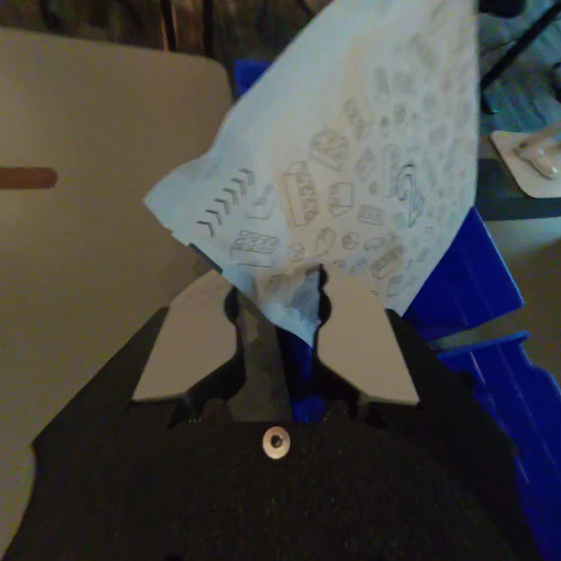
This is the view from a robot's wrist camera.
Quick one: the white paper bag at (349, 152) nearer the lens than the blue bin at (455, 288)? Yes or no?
Yes.
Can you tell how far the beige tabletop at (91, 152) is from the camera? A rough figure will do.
About 20 cm.
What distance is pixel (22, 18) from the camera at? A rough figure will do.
Somewhere near 114 cm.
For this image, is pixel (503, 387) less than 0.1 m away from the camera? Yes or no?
No.
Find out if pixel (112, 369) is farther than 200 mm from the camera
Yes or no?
No.
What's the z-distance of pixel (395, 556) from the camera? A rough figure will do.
About 4 cm.
